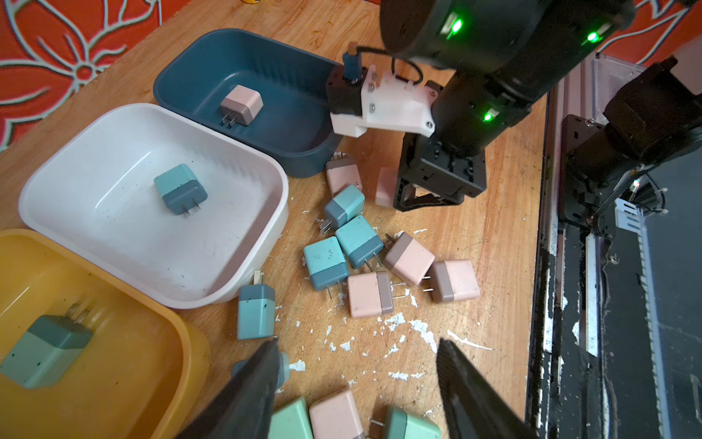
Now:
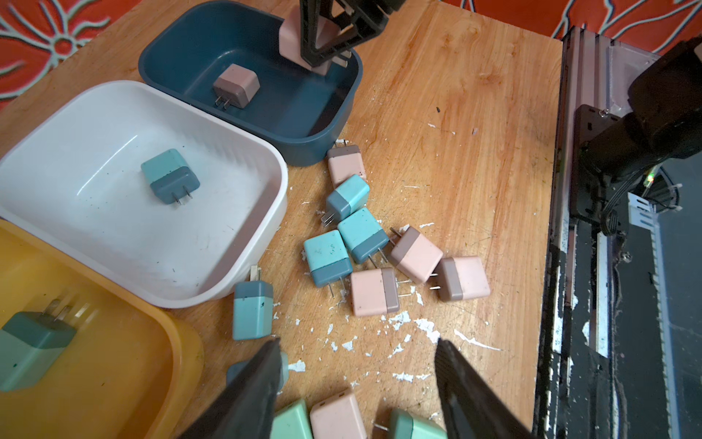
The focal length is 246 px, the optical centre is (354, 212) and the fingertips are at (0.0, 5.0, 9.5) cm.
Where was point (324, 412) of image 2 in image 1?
[322, 408]
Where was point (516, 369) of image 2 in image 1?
[507, 368]
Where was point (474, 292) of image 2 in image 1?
[464, 293]
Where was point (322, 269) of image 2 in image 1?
[320, 273]
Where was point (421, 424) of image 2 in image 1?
[416, 420]
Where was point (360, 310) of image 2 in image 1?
[356, 311]
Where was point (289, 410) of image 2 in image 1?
[289, 407]
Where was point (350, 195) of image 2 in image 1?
[347, 204]
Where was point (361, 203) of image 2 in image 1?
[357, 211]
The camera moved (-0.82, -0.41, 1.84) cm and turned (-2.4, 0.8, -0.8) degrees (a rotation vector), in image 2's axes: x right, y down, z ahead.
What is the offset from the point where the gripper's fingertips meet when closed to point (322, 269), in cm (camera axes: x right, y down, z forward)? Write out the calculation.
Match in image 1: (320, 273)
Lens distortion: small
Without the rotation = (320, 273) rotated by (2.4, -0.8, 0.8) degrees = (316, 262)
Shift in y = 262 - 269 = -7 px, too small to triangulate
Depth ≈ 24.6 cm
Right of the camera ≈ -3.3 cm
Down from the camera ≈ 5.4 cm
From the fingertips = (right, down, depth) - fingertips = (-3.3, 5.4, 24.6) - (0.0, 5.0, 9.5) = (-3.3, 0.4, 15.1) cm
Between the fingers? no
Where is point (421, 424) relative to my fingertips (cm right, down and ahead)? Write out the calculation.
Match in image 1: (416, 420)
Lens distortion: small
Without the rotation = (416, 420) rotated by (2.4, -0.8, 0.8) degrees = (408, 403)
Shift in y = 403 - 424 = -21 px
Pixels from centre = 403 - 212 = 191 px
Depth = (focal length × move down - pixels from centre × move ahead) / shift = (246 × (-0.41) - 191 × 1.84) / (-21) = (-100.86 - 351.44) / (-21) = -452.3 / (-21) = 21.5 cm
Right of the camera ≈ 5.8 cm
Down from the camera ≈ 17.4 cm
From the fingertips = (right, down, depth) - fingertips = (5.8, 17.4, 21.5) - (0.0, 5.0, 9.5) = (5.8, 12.4, 12.0) cm
Between the fingers? no
